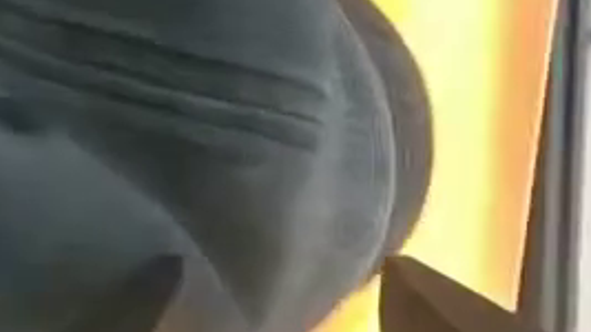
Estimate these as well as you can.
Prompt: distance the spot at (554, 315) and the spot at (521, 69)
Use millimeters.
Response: 129

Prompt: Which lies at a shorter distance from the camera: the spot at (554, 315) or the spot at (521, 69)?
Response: spot at (521, 69)

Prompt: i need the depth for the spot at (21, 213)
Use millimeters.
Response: 104

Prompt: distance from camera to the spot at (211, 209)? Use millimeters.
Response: 118

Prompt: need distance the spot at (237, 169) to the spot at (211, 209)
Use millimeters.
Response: 8

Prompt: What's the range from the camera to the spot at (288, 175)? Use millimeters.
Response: 123

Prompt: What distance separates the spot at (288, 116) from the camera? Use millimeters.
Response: 121

